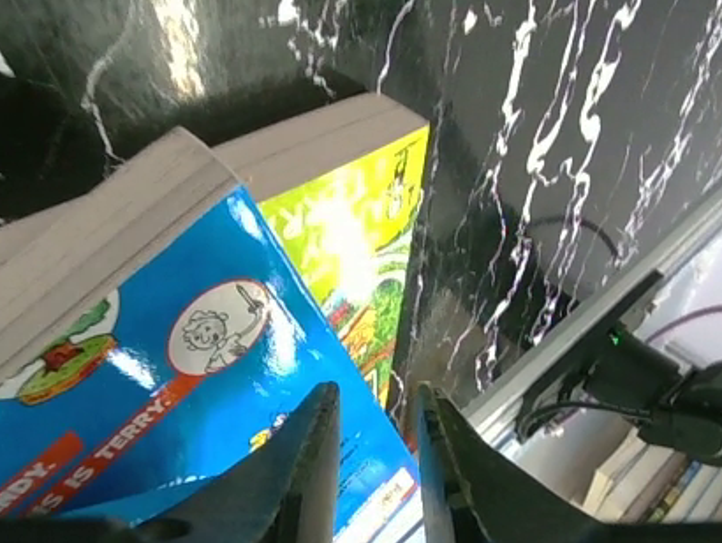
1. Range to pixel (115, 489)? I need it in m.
0.133 m
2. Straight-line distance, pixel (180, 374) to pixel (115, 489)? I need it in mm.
26 mm
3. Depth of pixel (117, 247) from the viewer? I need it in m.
0.115 m
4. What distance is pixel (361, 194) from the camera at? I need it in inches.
7.2 in
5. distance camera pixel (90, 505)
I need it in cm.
13.0 cm
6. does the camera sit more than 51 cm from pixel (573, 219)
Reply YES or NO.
NO
